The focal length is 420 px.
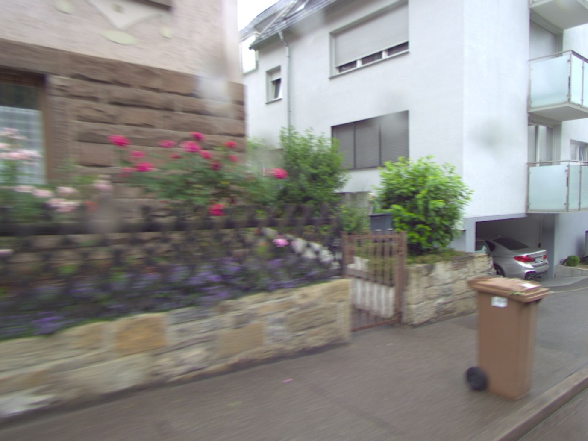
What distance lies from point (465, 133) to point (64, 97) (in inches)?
318

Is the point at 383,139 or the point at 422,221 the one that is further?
the point at 383,139

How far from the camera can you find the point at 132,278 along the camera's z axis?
12.4 feet

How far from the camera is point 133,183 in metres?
4.11

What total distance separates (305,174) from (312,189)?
0.93 ft

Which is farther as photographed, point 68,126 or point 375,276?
point 375,276

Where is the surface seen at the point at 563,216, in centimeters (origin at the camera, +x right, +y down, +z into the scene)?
(877, -13, 1335)

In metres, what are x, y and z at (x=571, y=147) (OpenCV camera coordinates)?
(9.14, -2.32, 13.53)

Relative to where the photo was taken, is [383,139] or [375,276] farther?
[383,139]

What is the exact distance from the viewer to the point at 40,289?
293cm

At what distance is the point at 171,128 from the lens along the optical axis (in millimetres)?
5371

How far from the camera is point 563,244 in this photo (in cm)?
1340

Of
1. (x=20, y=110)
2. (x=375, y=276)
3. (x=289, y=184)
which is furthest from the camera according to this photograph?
(x=289, y=184)

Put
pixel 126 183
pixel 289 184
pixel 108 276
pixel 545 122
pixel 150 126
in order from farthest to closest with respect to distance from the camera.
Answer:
1. pixel 545 122
2. pixel 289 184
3. pixel 150 126
4. pixel 126 183
5. pixel 108 276

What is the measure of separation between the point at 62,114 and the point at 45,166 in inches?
22.6

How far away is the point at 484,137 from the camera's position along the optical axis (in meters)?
10.1

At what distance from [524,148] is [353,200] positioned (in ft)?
22.3

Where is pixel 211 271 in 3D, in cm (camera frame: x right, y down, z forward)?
(-68, 41, 357)

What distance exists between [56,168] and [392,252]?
163 inches

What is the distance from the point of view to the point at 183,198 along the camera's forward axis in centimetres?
411

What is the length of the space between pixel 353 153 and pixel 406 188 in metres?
6.87

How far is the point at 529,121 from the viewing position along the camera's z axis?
11492 millimetres

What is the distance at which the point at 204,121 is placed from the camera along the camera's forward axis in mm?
5633
